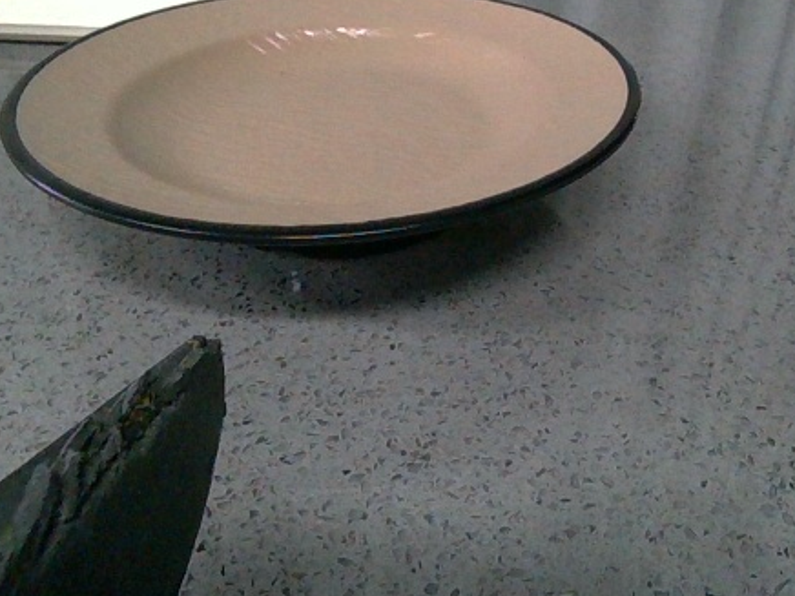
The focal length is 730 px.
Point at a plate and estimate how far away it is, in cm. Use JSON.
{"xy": [323, 115], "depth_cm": 31.3}
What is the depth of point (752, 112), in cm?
37.5
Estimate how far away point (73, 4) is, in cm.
51.2
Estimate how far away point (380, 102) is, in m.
0.32
